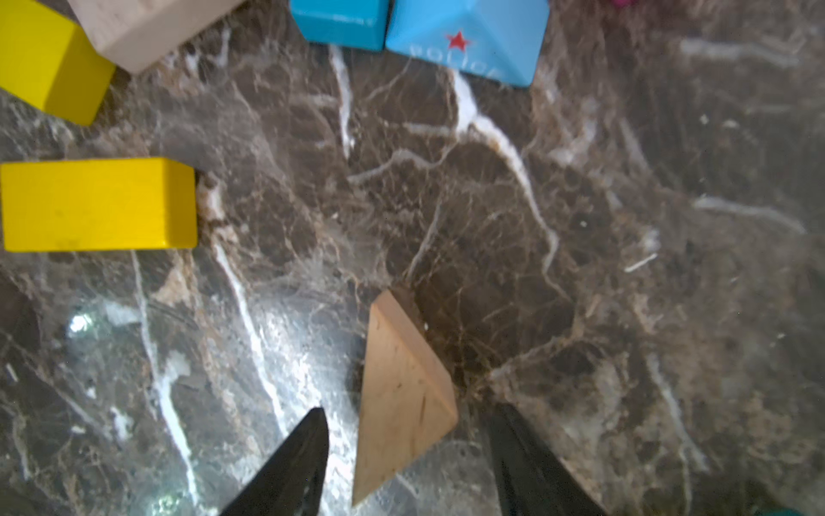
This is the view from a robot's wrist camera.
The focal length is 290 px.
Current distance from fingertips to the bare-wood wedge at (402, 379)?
2.2 centimetres

